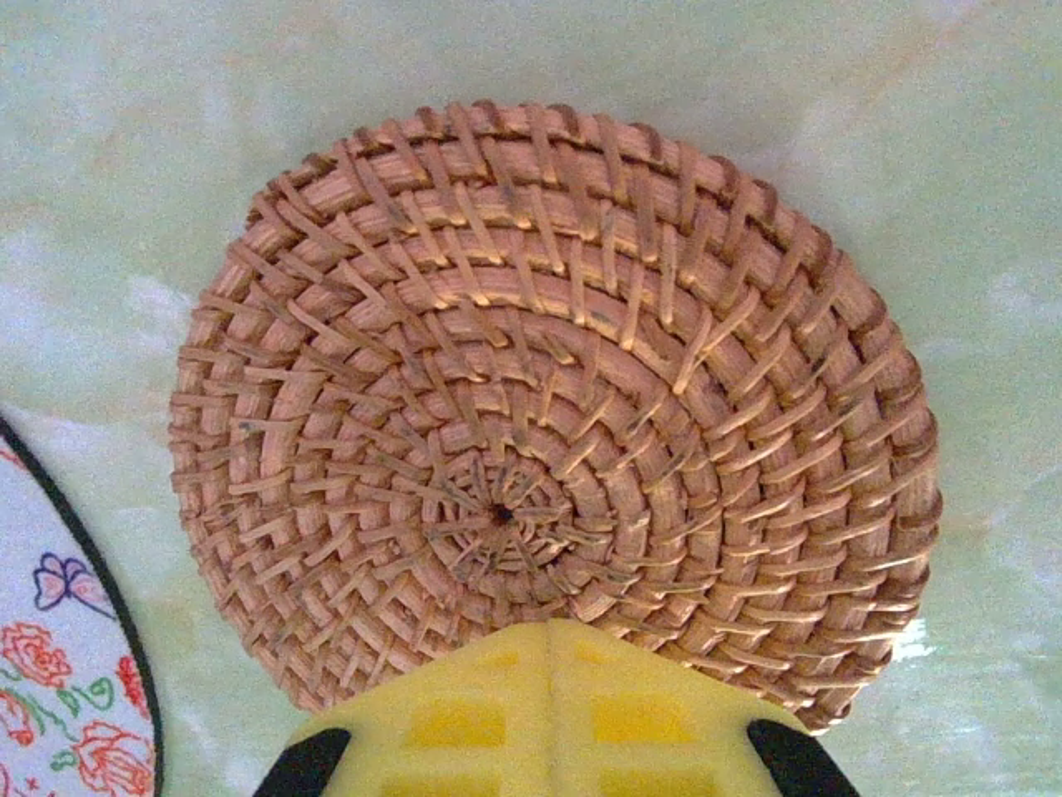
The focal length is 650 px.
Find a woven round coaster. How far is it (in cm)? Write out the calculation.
Location: (525, 364)
Opposite edges: (172, 396), (935, 426)
Size in the image = √((935 − 172)² + (426 − 396)²) = 764 px
Physical size ≈ 10.2 cm
Depth = focal length × physical size / size in the image = 650 × 10.2 / 764 = 8.7 cm
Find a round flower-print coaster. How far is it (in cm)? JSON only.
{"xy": [78, 706], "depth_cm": 12.3}
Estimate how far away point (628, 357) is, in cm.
7.9
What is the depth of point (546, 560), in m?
0.090
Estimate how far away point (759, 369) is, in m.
0.076
